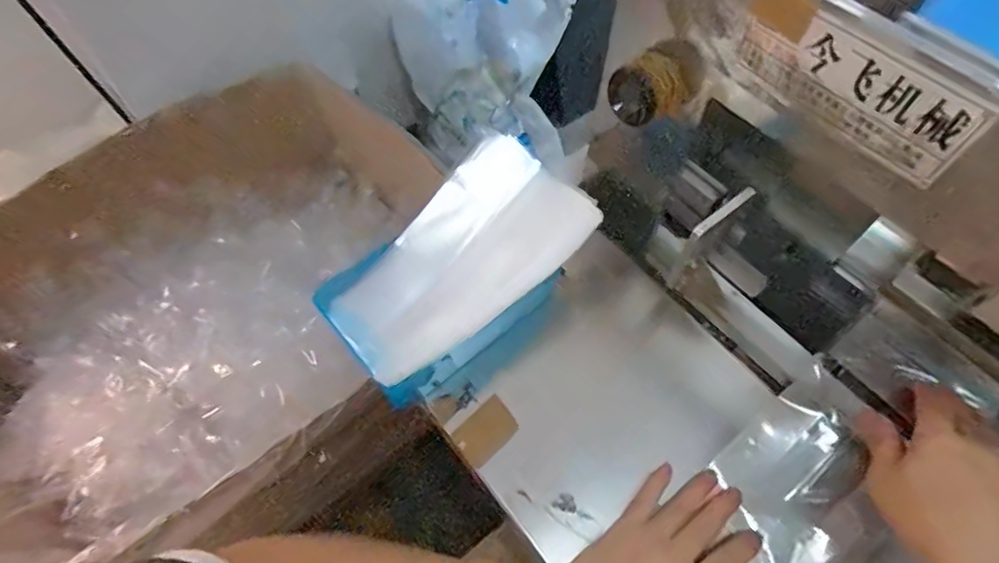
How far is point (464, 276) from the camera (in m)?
0.45
